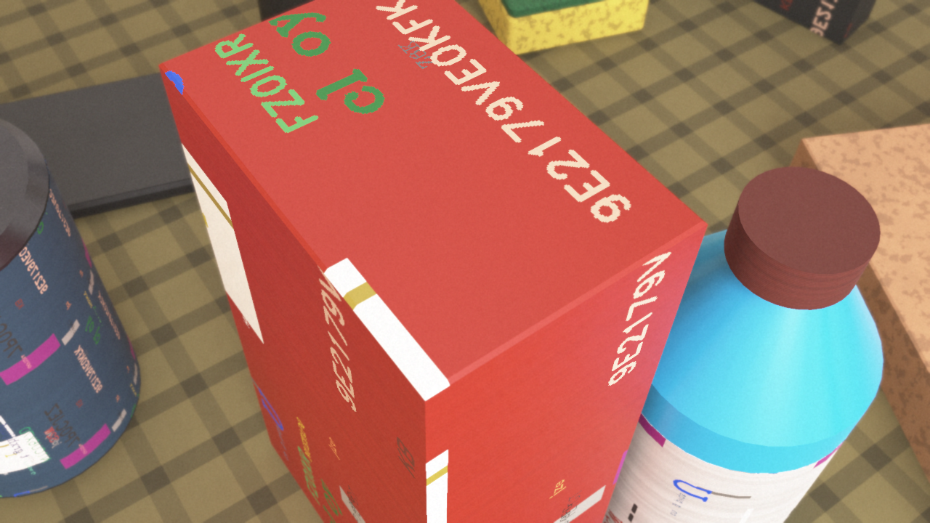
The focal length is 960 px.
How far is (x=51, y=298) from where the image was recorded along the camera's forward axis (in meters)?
0.263

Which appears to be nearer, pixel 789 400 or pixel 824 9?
pixel 789 400

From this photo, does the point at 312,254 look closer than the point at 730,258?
Yes

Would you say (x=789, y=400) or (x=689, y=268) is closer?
(x=689, y=268)

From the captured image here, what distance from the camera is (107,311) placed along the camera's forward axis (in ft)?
0.992

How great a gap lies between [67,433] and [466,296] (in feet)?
0.628

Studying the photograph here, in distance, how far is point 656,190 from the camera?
0.176 metres

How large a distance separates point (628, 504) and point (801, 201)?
110 millimetres

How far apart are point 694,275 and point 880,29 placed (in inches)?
12.33

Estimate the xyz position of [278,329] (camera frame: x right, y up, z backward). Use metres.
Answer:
(-0.043, -0.016, -0.221)

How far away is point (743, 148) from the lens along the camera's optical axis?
42.1 centimetres

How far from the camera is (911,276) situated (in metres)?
0.341

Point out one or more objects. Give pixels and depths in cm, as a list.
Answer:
- bottle [759,359]: 21.5 cm

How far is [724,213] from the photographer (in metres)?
0.398

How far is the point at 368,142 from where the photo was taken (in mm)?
181

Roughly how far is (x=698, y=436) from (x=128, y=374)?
0.193m

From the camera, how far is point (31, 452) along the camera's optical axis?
0.294 m

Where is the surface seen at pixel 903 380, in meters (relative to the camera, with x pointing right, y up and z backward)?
(0.153, -0.041, -0.333)
